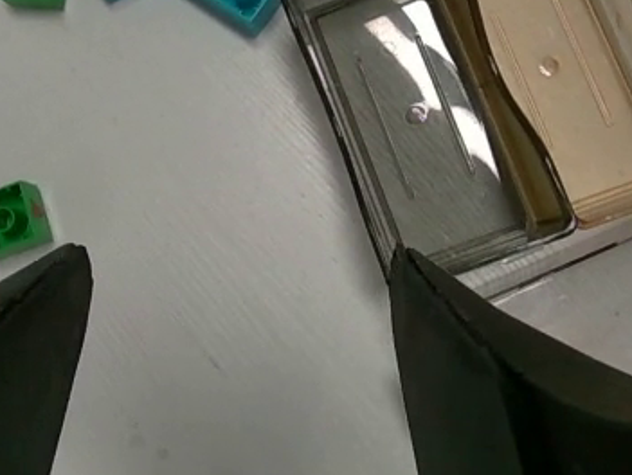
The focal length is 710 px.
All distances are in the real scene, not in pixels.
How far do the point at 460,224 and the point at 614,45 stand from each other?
120mm

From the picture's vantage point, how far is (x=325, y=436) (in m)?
0.359

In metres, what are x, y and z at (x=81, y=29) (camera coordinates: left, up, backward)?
(0.131, 0.116, -0.379)

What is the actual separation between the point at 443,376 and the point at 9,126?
338mm

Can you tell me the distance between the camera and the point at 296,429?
0.360 metres

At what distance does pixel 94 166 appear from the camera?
1.227 ft

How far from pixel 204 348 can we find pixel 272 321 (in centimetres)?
3.8

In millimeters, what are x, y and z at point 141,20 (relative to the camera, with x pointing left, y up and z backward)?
(97, 120, -378)

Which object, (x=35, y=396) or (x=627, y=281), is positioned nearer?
(x=35, y=396)

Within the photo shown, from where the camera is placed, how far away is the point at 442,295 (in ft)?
0.385

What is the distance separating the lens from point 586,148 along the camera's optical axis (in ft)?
1.178

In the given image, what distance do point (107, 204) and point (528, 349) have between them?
0.312 meters

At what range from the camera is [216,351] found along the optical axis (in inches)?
14.34

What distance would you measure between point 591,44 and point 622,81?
0.080 ft

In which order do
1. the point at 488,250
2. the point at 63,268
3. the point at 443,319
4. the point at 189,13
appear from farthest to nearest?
1. the point at 189,13
2. the point at 488,250
3. the point at 63,268
4. the point at 443,319

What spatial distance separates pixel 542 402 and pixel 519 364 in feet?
0.045

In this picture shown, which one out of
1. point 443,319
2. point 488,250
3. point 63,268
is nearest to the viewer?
point 443,319

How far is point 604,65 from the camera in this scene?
1.184 feet

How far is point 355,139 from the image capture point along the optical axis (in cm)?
36.5

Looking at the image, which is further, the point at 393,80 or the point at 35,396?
the point at 393,80

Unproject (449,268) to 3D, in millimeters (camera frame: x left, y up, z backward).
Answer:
(-61, -14, -332)

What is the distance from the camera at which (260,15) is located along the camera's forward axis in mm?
355
